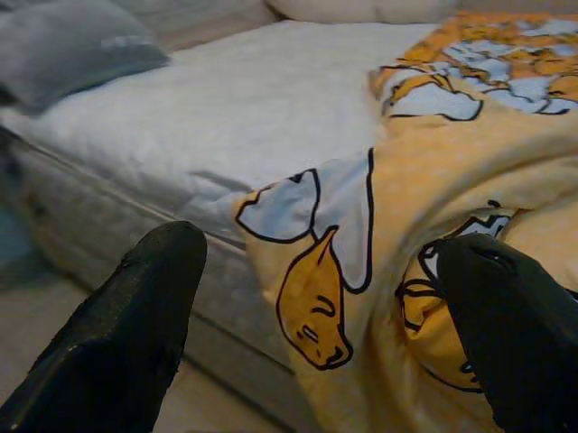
Pixel x=459, y=159 — depth? Answer: About 356 millimetres.
Depth to pixel x=380, y=14, please. Answer: About 1326 millimetres.
depth of pixel x=47, y=131 Answer: About 792 millimetres.
So how far away from us is pixel x=123, y=140 in this picture? Answer: About 671 millimetres.
Does pixel x=194, y=234 appear deeper in the image than pixel x=143, y=211? Write 1 for yes and 0 for no. Answer: 0
